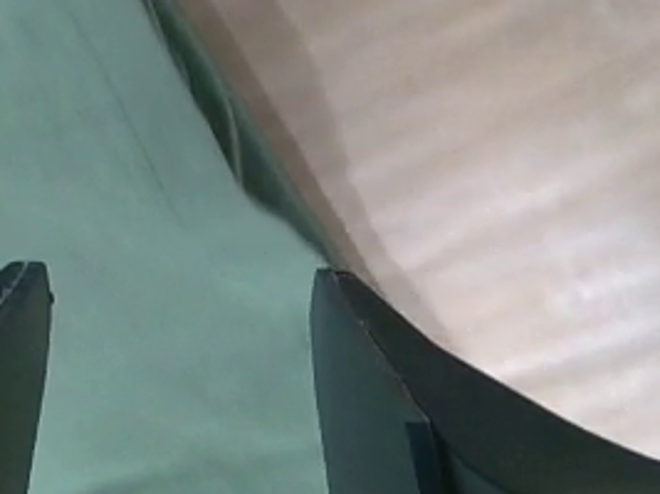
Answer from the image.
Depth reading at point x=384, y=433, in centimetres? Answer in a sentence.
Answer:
The depth is 9.7cm.
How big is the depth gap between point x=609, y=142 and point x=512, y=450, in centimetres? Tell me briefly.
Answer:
10.9cm farther.
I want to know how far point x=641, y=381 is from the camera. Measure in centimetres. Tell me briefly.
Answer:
Approximately 21.4cm.
